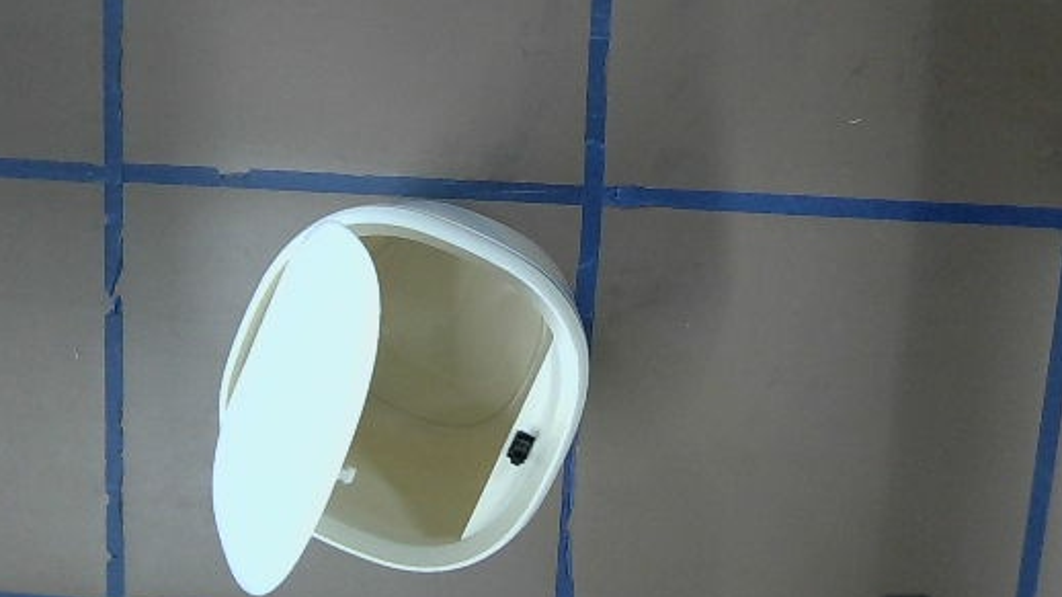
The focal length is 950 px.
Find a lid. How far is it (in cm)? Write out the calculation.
Location: (292, 413)
Endpoints: (242, 586), (339, 224)
Size in the image = sqrt((339 - 242)**2 + (586 - 224)**2) = 375 px
Physical size ~ 12.1 cm
Depth = focal length * physical size / size in the image = 950 * 12.1 / 375 = 30.7 cm
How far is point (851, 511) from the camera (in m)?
0.490
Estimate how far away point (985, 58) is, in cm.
45.2
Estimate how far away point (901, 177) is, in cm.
46.3
